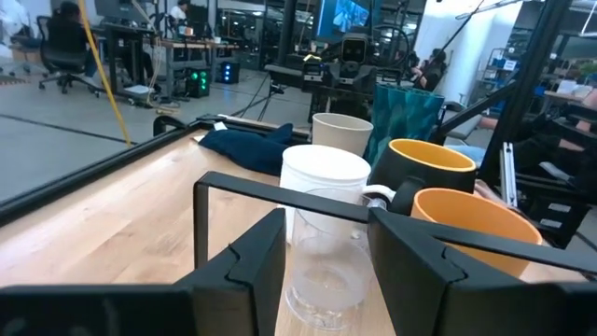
Question: Let me know the depth of the dark mug. Round it.
Answer: 28 centimeters

Question: Horizontal alignment with the dark mug requires moving which way, left or right?
Answer: right

Question: Along the tool's pointing axis, how far past the tip is the beige cup @ (340, 131)? Round it.
Answer: 27 centimeters

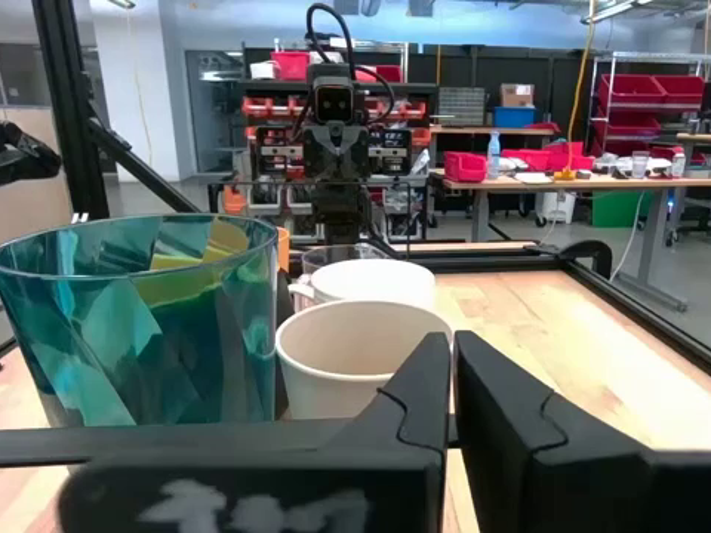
Question: Let me know the depth of the teal cup. Round it.
Answer: 15 centimeters

Question: Horizontal alignment with the teal cup requires moving which way, left or right?
Answer: left

